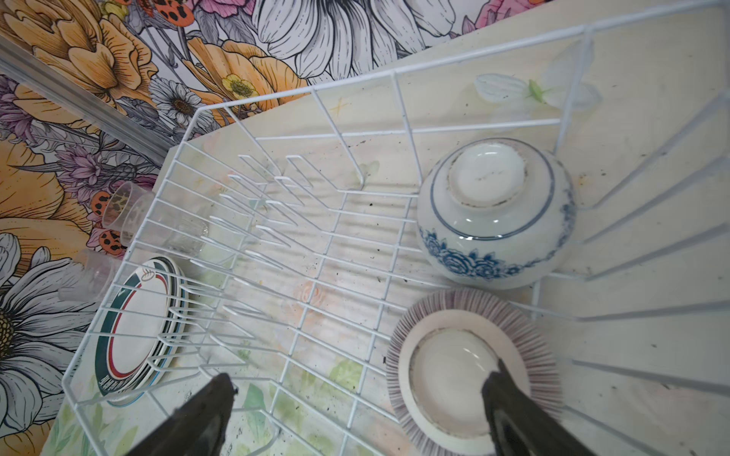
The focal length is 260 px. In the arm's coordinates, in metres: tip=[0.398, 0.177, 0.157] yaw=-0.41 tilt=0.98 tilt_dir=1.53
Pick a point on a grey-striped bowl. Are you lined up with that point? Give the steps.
Grey-striped bowl: pixel (446, 375)
Spot straight below the gripper: (406, 378)
Gap right in the image ~ 0.022 m
Gap up in the image ~ 0.002 m
Image right, in the arm's axes = (cos(yaw), sin(yaw)) = (cos(-0.41), sin(-0.41)) = (0.917, -0.399)
Image up, in the arm's axes = (-sin(yaw), cos(yaw)) = (0.399, 0.917)
Move = gap right * image right + gap up * image up = 0.022 * (0.917, -0.399) + 0.002 * (0.399, 0.917) = (0.021, -0.007) m
Target = tip + move = (0.398, 0.177) + (0.021, -0.007) = (0.419, 0.170) m
Distance to move = sqrt(0.021**2 + (-0.007)**2) = 0.022 m
Lined up (within 0.02 m)? 0.022 >= 0.02, so no
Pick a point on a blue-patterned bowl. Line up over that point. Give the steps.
Blue-patterned bowl: pixel (493, 220)
Spot straight below the gripper: (406, 378)
Gap right in the image ~ 0.061 m
Gap up in the image ~ 0.082 m
Image right, in the arm's axes = (cos(yaw), sin(yaw)) = (cos(-0.41), sin(-0.41)) = (0.917, -0.399)
Image up, in the arm's axes = (-sin(yaw), cos(yaw)) = (0.399, 0.917)
Move = gap right * image right + gap up * image up = 0.061 * (0.917, -0.399) + 0.082 * (0.399, 0.917) = (0.089, 0.051) m
Target = tip + move = (0.398, 0.177) + (0.089, 0.051) = (0.487, 0.228) m
Distance to move = sqrt(0.089**2 + 0.051**2) = 0.103 m
Already lined up (within 0.02 m)? 0.103 >= 0.02, so no
